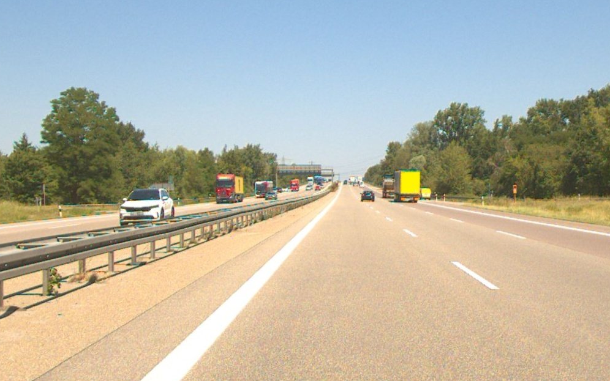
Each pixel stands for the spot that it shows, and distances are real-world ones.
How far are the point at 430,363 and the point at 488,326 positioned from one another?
2.61m

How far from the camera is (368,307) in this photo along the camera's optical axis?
1293 cm

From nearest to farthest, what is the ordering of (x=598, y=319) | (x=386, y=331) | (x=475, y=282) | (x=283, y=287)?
(x=386, y=331) < (x=598, y=319) < (x=283, y=287) < (x=475, y=282)

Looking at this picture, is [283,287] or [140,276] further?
[140,276]

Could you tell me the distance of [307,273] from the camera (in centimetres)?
1832

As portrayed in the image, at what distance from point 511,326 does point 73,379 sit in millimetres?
5091

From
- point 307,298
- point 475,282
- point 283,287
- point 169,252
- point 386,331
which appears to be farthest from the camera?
point 169,252

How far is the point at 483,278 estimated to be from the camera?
1717 centimetres

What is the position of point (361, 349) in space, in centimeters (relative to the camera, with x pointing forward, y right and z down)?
(948, 54, 146)

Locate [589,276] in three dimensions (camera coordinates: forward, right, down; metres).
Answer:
(17.80, 5.20, 1.51)

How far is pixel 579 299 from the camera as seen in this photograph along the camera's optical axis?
14.0 metres

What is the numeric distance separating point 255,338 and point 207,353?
1.03 m

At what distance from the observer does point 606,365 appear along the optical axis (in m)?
8.54

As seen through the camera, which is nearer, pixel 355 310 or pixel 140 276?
pixel 355 310

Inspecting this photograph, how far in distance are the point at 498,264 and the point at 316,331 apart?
34.9ft

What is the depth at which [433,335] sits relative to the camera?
1039 centimetres

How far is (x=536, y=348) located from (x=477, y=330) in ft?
4.35

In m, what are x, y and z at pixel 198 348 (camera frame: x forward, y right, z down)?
(9.89, -1.04, 1.49)

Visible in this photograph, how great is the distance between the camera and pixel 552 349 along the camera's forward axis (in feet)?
31.2

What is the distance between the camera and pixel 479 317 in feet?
38.8

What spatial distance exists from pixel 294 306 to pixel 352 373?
470 cm

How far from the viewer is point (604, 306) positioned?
42.8 ft

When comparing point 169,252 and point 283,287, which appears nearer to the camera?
point 283,287
